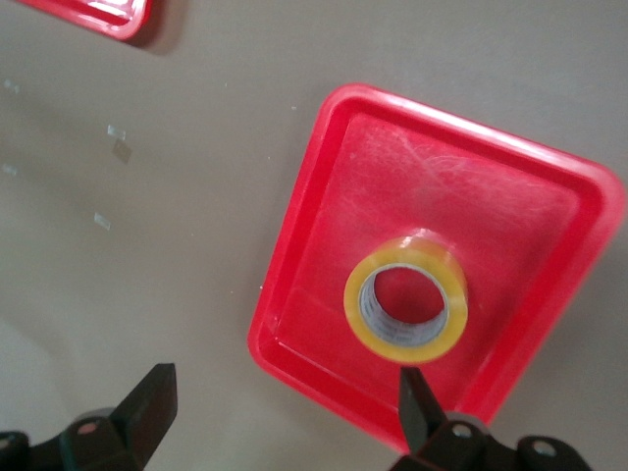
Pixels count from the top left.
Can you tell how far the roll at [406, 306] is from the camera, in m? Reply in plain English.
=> The distance between the lens and the roll at [406, 306] is 0.400 metres.
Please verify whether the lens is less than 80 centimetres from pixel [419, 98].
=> yes
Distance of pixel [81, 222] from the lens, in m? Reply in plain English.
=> Measured from the camera, pixel [81, 222] is 0.563 metres away.
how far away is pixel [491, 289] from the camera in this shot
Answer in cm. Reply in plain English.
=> Pixel [491, 289] appears at a camera distance of 36.2 centimetres.
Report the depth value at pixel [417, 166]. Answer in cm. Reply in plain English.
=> Measured from the camera, pixel [417, 166] is 36.3 centimetres away.
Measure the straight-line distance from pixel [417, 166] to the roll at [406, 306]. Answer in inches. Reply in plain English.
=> Pixel [417, 166] and the roll at [406, 306] sit about 5.7 inches from each other.
